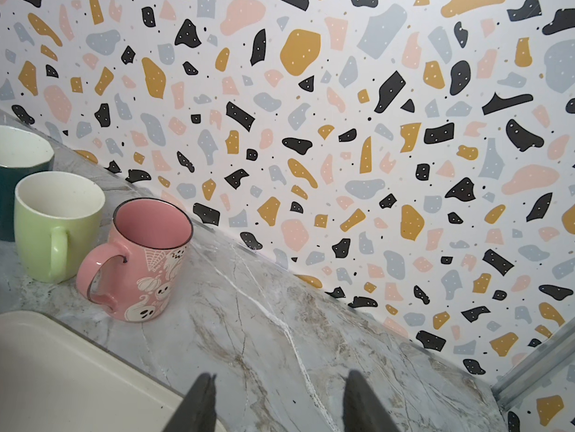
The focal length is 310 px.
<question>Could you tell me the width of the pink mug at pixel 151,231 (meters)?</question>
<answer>It's about 0.083 m across.</answer>
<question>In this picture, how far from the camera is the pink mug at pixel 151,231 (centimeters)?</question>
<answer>Looks like 39.8 cm.</answer>
